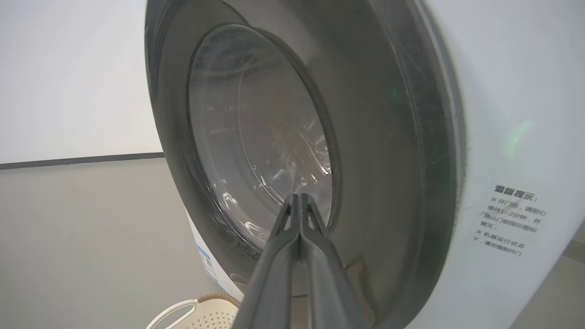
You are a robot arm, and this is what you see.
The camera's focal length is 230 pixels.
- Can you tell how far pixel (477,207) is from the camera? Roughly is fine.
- 13 centimetres
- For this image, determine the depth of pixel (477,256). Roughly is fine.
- 13 centimetres
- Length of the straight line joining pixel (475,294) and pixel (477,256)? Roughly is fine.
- 3 centimetres
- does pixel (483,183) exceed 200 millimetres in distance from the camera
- no
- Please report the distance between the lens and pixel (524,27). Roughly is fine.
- 9 centimetres
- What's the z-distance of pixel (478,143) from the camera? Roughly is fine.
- 12 centimetres
